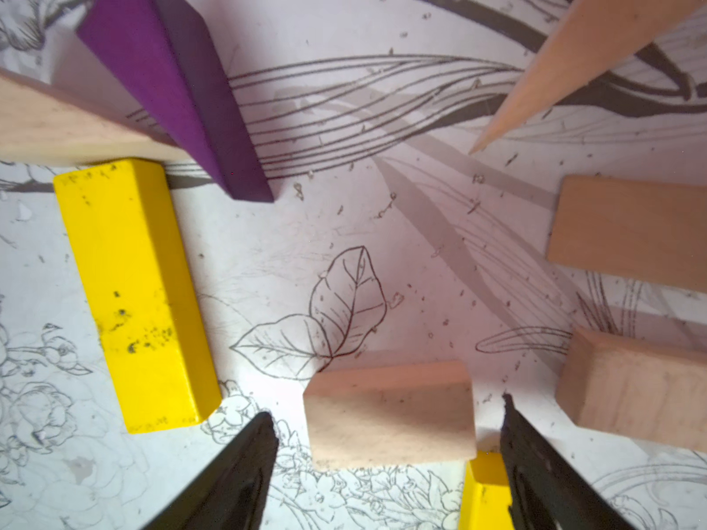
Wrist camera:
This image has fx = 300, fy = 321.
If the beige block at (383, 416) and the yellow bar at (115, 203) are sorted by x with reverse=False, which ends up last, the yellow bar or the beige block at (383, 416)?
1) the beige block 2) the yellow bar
1
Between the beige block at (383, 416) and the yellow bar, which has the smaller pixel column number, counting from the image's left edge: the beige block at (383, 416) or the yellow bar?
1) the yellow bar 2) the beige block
1
